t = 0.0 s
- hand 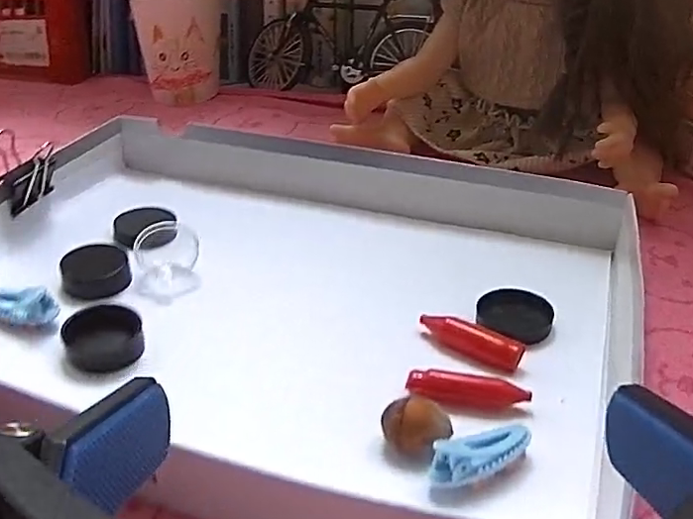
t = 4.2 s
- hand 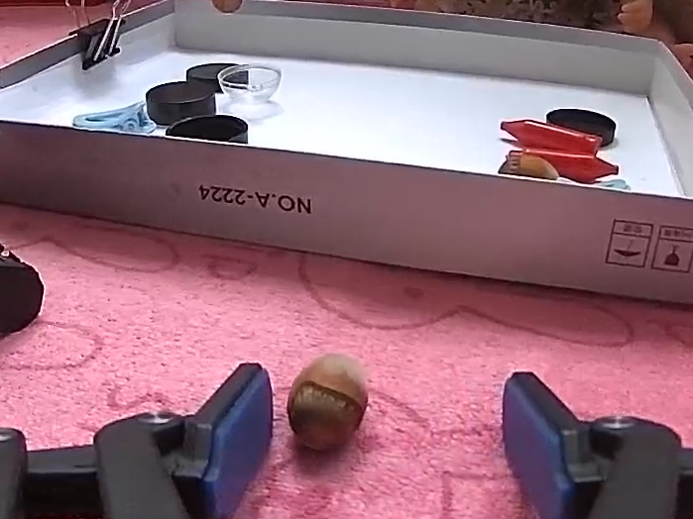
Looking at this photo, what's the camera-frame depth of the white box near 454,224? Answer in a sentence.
Looking through the camera, the white box near 454,224 is about 21.7 cm away.
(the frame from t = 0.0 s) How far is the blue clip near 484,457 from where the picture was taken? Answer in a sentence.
Relative to the camera, the blue clip near 484,457 sits at a depth of 22.7 cm.
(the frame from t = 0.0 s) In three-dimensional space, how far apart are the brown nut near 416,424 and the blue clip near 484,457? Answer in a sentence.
The brown nut near 416,424 and the blue clip near 484,457 are 2.5 cm apart.
